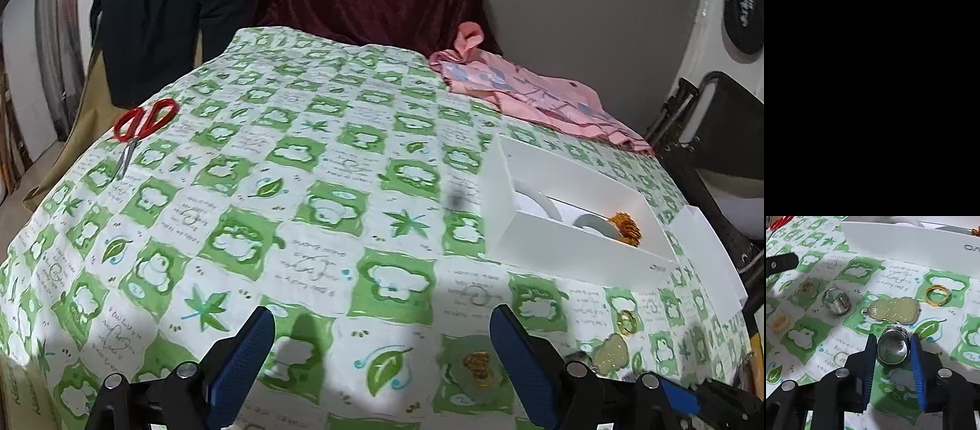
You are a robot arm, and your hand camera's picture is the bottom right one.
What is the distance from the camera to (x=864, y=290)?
0.171 m

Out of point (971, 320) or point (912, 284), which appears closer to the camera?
point (971, 320)

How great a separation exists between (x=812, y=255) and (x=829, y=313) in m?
0.124

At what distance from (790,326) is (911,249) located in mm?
146

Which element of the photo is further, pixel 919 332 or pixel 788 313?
pixel 788 313

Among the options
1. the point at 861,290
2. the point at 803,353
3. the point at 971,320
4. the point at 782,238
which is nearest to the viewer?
the point at 971,320

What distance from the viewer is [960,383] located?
0.209 feet

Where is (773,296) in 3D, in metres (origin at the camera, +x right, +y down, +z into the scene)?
(-0.136, -0.030, 0.211)

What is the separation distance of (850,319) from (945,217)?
0.180 metres

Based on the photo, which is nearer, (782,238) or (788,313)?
(788,313)

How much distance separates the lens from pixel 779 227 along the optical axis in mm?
396

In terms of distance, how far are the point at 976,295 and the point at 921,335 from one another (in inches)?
2.44

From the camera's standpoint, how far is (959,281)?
14.7cm

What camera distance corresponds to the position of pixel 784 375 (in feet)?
0.460

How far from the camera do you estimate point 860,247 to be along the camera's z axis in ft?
0.659

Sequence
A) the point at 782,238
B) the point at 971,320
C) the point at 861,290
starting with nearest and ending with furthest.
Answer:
the point at 971,320 < the point at 861,290 < the point at 782,238

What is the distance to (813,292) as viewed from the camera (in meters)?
0.192

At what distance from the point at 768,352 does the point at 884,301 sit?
12.9 centimetres

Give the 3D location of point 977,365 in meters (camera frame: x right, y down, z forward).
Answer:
(0.071, 0.032, 0.105)

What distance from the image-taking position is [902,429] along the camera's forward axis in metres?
0.098

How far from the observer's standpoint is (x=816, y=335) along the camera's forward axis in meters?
0.156

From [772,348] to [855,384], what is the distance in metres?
0.132

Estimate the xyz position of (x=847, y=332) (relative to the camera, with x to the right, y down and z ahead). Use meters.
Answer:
(-0.021, 0.008, 0.150)
